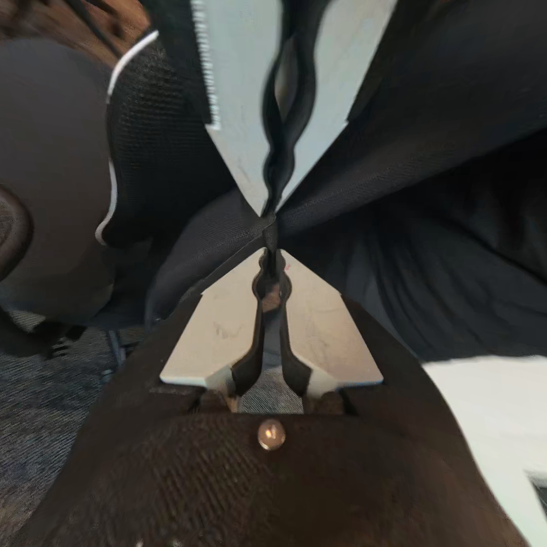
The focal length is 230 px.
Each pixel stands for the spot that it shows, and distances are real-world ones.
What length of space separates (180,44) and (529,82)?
133mm

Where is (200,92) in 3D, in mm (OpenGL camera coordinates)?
(-25, 61, -77)

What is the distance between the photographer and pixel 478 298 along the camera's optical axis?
0.232 m

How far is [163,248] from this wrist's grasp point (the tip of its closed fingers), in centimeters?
24.5

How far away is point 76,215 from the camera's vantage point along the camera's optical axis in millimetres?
358

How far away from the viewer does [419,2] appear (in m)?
0.069

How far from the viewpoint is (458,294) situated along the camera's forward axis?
24.3cm

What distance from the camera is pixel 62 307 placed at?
30.3 centimetres

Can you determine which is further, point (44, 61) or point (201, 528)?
point (44, 61)

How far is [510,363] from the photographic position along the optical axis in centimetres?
105.6

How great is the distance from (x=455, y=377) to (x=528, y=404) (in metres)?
0.263

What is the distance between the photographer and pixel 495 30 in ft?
0.352

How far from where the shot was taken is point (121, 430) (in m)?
0.054

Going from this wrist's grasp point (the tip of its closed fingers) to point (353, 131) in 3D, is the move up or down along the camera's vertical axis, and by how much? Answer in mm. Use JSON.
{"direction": "up", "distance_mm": 67}

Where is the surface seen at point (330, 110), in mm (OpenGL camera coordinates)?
(23, 65, -91)

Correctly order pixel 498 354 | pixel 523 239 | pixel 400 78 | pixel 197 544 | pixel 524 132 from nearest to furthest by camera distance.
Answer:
pixel 197 544 < pixel 524 132 < pixel 400 78 < pixel 523 239 < pixel 498 354

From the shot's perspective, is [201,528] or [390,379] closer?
[201,528]

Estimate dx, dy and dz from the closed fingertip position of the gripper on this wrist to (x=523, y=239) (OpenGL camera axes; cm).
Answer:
(22.0, 1.5, -5.0)

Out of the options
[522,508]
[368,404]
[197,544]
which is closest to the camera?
[197,544]

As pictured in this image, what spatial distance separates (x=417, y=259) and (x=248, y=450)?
0.292 m

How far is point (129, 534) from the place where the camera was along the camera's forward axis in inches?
1.48

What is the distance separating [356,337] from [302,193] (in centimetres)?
9.3

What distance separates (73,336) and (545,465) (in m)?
1.655

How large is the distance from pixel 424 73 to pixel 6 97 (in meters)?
0.592

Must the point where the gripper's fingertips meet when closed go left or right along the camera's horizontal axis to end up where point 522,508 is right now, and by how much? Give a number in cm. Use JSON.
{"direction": "right", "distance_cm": 101.2}

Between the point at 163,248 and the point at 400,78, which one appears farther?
the point at 163,248

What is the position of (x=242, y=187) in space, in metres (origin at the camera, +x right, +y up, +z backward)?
(-0.016, 0.045, -0.120)
